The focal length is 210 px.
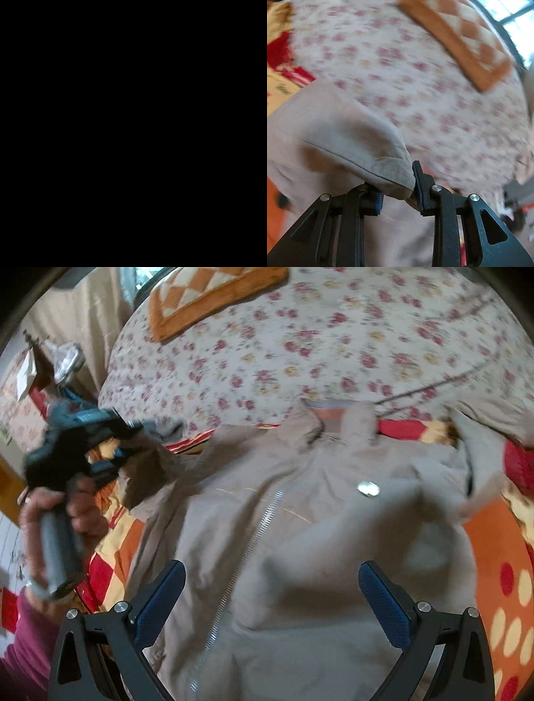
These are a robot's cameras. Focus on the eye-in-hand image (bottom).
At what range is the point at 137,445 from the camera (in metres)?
0.208

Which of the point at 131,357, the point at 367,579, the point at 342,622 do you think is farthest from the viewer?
the point at 131,357

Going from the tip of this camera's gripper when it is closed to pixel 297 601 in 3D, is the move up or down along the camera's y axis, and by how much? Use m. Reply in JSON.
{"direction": "down", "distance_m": 0.037}

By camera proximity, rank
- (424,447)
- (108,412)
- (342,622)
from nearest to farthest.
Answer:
(342,622), (108,412), (424,447)

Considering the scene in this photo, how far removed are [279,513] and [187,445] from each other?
1.210ft

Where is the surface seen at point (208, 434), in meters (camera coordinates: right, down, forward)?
(-0.140, -0.159, 0.441)

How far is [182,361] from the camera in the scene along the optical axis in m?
0.398

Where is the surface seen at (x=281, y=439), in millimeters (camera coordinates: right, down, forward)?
(21, -104, 322)

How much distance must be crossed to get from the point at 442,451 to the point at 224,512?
0.235 meters

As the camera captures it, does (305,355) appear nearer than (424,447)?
No

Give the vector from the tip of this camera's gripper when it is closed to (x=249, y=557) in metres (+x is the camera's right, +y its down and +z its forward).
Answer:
(-0.019, 0.014, 0.060)

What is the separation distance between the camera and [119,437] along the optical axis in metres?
0.175

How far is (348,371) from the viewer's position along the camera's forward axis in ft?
0.894

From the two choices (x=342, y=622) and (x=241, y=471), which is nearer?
(x=342, y=622)

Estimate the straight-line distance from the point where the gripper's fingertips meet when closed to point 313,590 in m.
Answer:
0.042

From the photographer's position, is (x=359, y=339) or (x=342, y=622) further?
(x=359, y=339)

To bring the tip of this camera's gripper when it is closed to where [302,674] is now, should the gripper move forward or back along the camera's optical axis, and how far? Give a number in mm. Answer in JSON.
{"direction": "back", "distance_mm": 28}

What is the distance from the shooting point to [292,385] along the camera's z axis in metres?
0.323

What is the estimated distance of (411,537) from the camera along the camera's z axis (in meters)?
0.127

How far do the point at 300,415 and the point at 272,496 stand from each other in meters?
0.172

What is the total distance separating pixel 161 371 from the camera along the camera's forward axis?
1.448 feet

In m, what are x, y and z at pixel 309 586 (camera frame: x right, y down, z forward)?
(0.030, 0.061, 0.140)

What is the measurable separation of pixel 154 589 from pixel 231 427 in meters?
0.314

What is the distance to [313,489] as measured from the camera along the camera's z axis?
23.1cm

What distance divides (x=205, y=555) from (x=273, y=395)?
0.308 metres

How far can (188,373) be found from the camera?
40.5cm
